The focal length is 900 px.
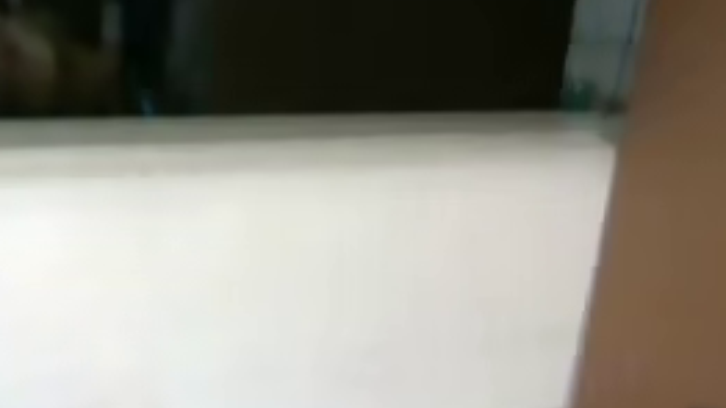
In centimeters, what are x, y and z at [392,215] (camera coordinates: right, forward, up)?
(2.4, 88.0, -1.0)

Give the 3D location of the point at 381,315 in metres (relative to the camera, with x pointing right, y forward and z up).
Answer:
(0.014, 0.914, -0.109)

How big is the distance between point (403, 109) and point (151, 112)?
29.0cm

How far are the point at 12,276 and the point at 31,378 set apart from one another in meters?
0.09

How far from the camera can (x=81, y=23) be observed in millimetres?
666

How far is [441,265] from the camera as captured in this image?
37.55 inches

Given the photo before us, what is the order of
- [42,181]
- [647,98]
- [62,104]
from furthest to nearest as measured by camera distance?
[647,98] > [62,104] > [42,181]

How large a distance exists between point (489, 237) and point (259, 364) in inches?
11.96

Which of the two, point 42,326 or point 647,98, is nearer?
point 42,326

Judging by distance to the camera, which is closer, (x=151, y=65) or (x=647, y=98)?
(x=151, y=65)

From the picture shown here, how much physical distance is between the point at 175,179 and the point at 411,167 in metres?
0.26

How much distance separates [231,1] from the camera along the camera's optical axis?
75.3 centimetres

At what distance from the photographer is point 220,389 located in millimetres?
799

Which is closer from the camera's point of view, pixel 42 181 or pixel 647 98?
pixel 42 181

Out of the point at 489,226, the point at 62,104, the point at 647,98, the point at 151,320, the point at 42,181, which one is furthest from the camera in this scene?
the point at 647,98

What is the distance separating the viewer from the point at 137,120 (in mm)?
715

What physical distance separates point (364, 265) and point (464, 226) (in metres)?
0.14

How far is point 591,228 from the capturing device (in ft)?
3.68

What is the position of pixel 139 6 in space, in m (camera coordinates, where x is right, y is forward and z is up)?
(-0.179, 0.696, 0.157)

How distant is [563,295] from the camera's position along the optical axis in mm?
1124

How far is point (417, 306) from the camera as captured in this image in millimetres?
946

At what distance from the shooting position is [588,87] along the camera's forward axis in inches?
43.26
